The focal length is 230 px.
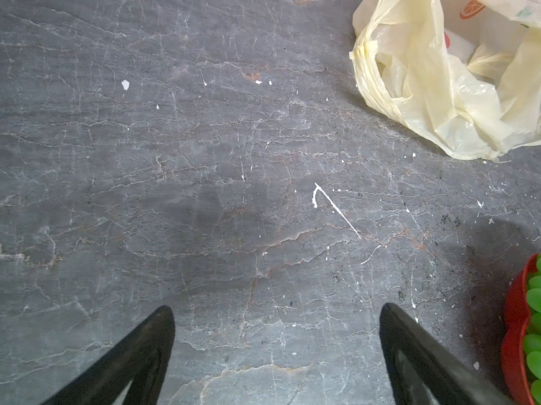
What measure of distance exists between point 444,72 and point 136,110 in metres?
0.302

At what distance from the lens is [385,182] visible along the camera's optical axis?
26.3 centimetres

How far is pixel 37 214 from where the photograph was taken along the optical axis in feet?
0.549

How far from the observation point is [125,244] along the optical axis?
0.176 metres

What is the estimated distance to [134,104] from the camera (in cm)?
20.8

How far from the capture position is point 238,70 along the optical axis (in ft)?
0.825

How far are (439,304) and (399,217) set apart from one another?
0.298 feet

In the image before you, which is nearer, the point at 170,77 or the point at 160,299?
the point at 160,299

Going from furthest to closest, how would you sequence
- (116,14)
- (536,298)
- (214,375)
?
(116,14), (536,298), (214,375)

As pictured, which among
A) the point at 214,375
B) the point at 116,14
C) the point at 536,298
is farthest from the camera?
the point at 116,14

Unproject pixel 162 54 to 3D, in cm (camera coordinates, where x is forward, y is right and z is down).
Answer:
(23.1, -11.0, -14.2)

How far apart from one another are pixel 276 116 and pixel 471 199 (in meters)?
0.281

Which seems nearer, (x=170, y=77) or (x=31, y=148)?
(x=31, y=148)

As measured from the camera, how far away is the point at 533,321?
19.1 cm

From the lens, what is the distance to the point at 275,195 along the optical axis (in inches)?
8.65

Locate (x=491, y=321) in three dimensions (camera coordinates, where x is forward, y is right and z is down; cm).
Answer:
(24.6, 24.3, 12.2)

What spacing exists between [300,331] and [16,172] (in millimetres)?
242

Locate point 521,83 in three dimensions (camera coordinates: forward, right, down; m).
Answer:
(0.315, 0.369, -0.164)

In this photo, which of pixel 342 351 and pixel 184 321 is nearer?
pixel 184 321

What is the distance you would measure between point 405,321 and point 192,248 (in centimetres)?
15.4

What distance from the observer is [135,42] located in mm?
227

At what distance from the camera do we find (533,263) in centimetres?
21.7

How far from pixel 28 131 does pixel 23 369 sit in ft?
0.506
